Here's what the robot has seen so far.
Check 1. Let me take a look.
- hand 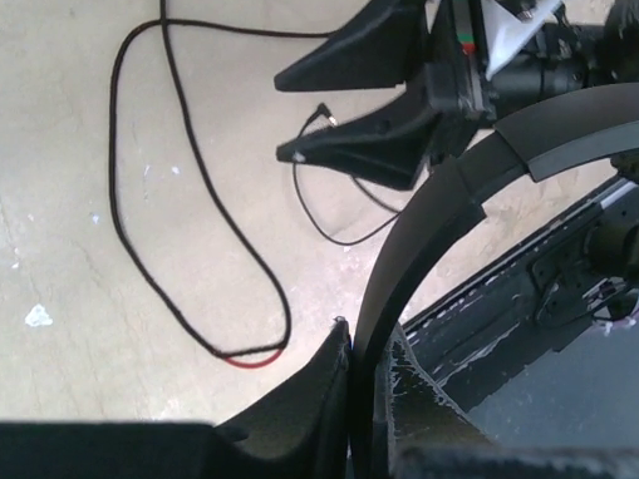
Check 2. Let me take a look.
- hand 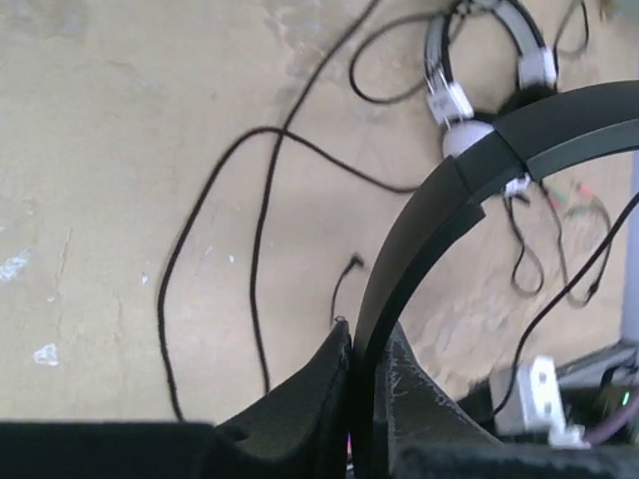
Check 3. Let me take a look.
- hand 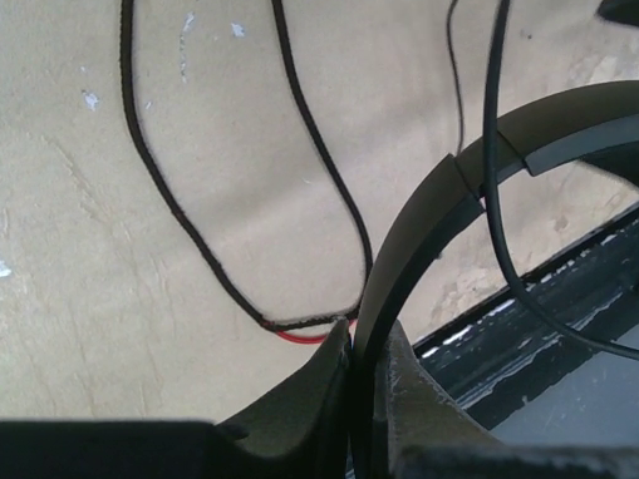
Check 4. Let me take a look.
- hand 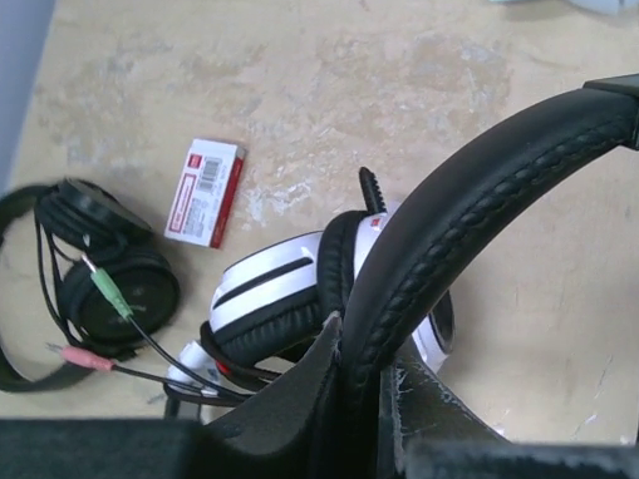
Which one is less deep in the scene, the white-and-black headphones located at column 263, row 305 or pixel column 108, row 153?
white-and-black headphones located at column 263, row 305
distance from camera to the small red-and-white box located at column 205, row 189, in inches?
15.7
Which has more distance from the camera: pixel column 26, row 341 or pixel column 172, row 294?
pixel column 26, row 341
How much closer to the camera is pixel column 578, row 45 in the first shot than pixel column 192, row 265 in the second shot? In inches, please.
8.6
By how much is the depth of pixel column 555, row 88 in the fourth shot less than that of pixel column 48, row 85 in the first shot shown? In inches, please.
4.0
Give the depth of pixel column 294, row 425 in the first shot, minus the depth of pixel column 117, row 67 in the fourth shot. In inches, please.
-15.3
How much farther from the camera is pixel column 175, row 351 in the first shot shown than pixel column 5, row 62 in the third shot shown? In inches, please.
9.6
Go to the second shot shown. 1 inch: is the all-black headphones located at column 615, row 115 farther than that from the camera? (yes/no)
yes
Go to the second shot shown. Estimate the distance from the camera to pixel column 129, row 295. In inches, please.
17.8
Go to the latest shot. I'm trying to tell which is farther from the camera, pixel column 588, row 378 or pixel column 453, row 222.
pixel column 588, row 378
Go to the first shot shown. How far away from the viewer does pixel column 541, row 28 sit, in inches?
9.9
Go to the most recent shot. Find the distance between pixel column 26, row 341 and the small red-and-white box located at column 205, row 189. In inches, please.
7.3
